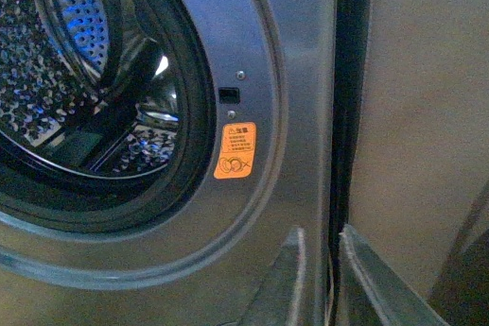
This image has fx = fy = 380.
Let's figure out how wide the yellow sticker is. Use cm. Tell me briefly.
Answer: Close to 3.3 centimeters.
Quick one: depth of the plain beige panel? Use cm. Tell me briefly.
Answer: The plain beige panel sits about 32.9 centimeters away.
